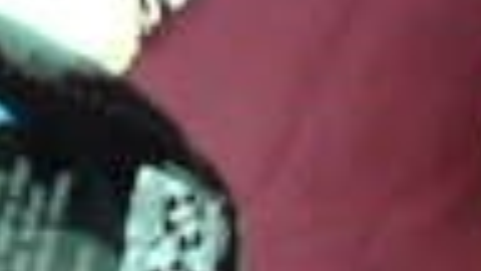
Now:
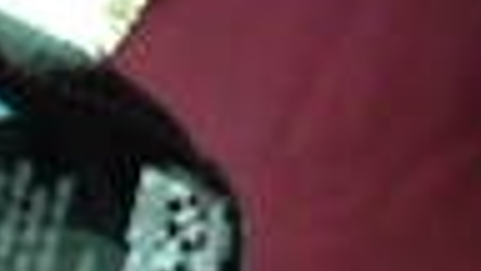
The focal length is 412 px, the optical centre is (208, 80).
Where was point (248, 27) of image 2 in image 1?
[237, 69]
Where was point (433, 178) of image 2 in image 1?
[418, 215]
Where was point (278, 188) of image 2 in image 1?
[269, 221]
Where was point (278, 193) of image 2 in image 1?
[269, 225]
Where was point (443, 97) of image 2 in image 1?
[427, 140]
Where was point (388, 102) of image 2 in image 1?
[373, 144]
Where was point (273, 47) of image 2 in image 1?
[262, 89]
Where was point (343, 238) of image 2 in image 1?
[332, 269]
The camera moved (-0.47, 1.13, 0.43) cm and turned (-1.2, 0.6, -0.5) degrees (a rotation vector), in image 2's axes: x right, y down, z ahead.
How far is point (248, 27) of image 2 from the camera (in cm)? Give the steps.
In image 1: (237, 69)
Lens distortion: small
With the camera's turn undone = (237, 69) rotated by (1.2, -0.6, 0.5) degrees = (233, 61)
Parallax in y = 61 − 27 = 34 px
Pixels from centre = 61 − 80 = -19 px
Depth = (focal length × move down − pixels from centre × move ahead) ÷ parallax = (412 × 1.13 − (-19) × 0.43) ÷ 34 = (465.56 − (-8.17)) ÷ 34 = 473.73 ÷ 34 = 13.9 cm
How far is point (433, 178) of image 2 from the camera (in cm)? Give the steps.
In image 1: (418, 215)
Lens distortion: too large to triangulate
Estimated depth ≈ 11.8 cm
